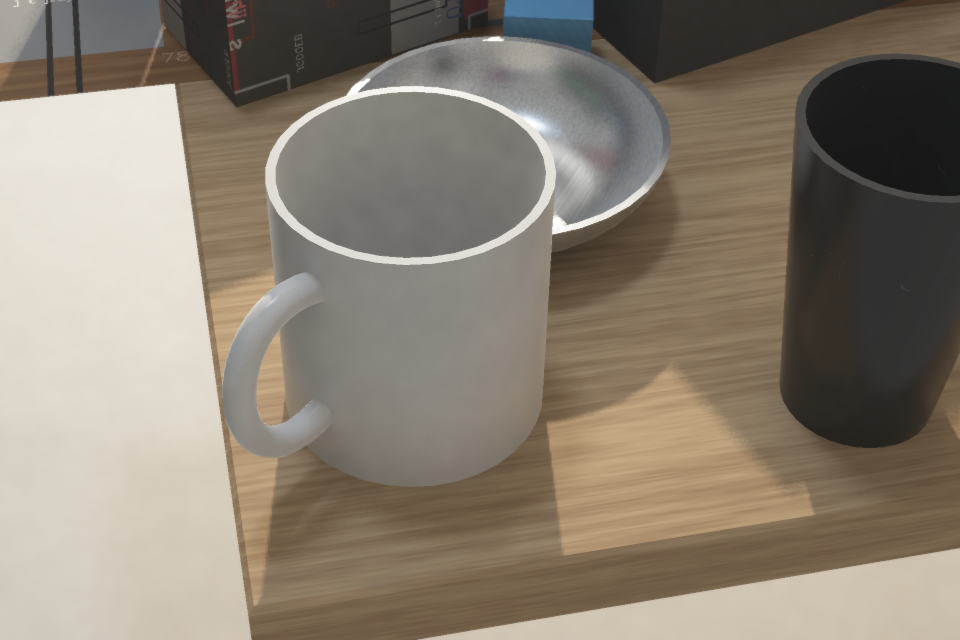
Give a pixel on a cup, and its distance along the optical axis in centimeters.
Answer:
(873,248), 47.1 centimeters

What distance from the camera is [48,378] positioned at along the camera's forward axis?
142.3 centimetres

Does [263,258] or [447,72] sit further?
[447,72]

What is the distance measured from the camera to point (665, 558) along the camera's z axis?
1.674 feet

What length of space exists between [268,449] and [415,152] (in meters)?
0.11

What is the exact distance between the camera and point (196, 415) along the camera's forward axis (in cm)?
139.3

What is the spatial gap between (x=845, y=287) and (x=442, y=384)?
125 millimetres

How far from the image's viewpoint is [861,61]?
502 mm

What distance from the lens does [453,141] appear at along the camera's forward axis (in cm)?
52.9

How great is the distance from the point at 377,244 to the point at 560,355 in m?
0.07

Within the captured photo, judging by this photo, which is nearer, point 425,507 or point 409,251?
point 425,507

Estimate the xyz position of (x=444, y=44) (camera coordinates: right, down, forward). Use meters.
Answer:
(-0.014, -0.110, 0.651)

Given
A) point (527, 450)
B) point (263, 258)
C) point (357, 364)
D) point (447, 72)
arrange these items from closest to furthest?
point (357, 364)
point (527, 450)
point (263, 258)
point (447, 72)

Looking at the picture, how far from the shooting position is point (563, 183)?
2.069ft

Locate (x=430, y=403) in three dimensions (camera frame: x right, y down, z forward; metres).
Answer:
(-0.015, 0.025, 0.495)

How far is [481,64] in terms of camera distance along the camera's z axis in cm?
65.7

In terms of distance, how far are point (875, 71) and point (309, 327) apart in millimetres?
192

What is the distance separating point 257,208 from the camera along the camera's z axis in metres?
0.62
